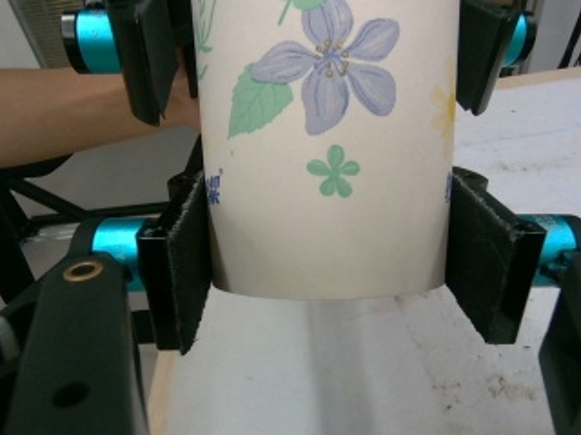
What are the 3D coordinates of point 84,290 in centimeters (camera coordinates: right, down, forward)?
(-3.5, 1.3, 6.7)

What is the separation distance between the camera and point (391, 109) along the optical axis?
0.078 m

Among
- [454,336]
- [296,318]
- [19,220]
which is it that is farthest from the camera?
[19,220]

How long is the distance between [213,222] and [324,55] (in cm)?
4.4

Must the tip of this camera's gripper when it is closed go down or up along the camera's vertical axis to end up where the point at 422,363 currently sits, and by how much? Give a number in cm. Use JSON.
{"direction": "down", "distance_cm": 7.1}

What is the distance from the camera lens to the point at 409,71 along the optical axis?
77 millimetres

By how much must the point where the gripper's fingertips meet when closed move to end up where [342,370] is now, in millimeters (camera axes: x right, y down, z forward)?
(19, 76, 103)

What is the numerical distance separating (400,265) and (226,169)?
43mm

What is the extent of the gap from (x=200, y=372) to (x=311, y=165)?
186 millimetres

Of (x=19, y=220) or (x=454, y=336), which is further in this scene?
(x=19, y=220)

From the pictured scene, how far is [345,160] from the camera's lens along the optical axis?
0.078m

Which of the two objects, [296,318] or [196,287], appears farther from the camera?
[296,318]

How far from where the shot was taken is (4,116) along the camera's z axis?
304 millimetres

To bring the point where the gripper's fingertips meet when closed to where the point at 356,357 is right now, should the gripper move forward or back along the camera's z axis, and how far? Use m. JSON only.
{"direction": "forward", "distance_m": 0.108}

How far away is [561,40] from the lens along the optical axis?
168.5 cm

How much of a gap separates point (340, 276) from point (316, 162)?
0.024 meters

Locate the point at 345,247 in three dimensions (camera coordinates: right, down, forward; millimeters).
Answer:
(11, 6, 80)

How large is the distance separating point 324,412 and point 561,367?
0.147 metres

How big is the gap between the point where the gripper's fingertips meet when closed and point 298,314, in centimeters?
14.8

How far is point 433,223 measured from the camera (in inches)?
3.43

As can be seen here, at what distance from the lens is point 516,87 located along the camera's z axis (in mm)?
505

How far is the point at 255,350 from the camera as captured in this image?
0.764 feet

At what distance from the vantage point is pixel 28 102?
301 mm

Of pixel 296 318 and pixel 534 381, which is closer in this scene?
pixel 534 381

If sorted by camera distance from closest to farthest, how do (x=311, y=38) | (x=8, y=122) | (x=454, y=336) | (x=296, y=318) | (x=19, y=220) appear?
(x=311, y=38), (x=454, y=336), (x=296, y=318), (x=8, y=122), (x=19, y=220)

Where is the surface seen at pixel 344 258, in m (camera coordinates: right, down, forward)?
(0.011, 0.008, 0.080)
